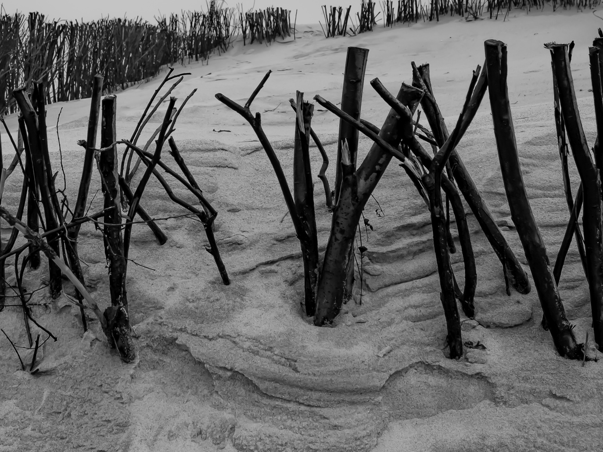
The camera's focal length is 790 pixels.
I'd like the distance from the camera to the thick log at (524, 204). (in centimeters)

Maybe 206.9 cm.

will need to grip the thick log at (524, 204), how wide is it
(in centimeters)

Around 5.2 cm across.

